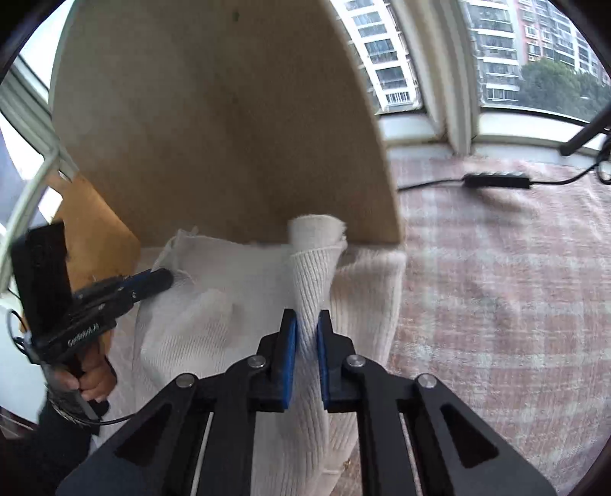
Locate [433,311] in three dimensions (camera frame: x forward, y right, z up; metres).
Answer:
(0.142, 0.089, -0.039)

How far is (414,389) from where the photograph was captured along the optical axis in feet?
0.21

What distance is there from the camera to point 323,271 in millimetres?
129

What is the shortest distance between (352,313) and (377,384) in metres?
0.08

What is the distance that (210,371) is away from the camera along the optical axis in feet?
0.50

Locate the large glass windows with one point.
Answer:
[497,57]

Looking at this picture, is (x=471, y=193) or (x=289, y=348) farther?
(x=471, y=193)

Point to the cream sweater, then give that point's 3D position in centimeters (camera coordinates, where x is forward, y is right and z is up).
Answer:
(367, 305), at (14.7, 4.0, -3.3)

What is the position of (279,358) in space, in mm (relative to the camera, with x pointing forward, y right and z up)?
(84, -10, -40)

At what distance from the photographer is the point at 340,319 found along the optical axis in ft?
0.48

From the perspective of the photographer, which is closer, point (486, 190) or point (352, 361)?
point (352, 361)

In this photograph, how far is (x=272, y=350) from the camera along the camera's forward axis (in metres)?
0.09

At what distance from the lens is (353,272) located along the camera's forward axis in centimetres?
15.4

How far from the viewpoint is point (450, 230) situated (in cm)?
15.7

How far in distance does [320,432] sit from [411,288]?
11.5cm

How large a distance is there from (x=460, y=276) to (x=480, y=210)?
61 millimetres

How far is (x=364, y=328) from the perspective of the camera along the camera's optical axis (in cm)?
14.2

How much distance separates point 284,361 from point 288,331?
2.0cm

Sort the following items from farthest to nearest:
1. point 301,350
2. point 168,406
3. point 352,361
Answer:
1. point 301,350
2. point 352,361
3. point 168,406
